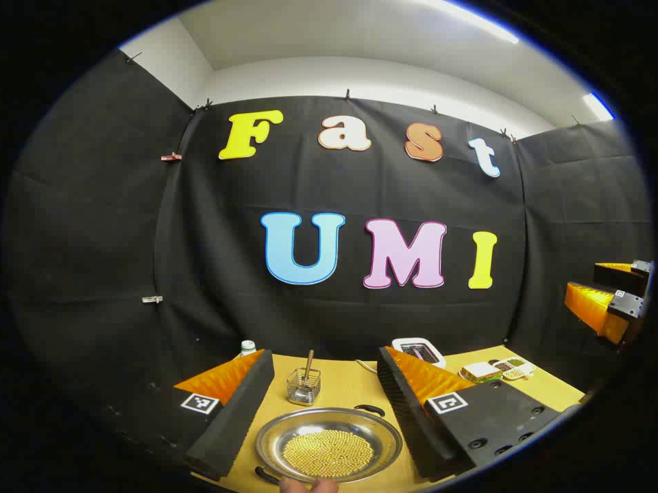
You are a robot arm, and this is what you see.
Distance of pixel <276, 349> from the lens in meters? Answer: I'd say 0.839 m.
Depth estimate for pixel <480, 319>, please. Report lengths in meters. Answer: That's 0.865 m.
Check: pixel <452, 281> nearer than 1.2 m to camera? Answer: Yes.
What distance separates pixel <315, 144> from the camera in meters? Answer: About 0.898 m from the camera.
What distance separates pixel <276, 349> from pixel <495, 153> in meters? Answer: They're about 1.686 m apart.
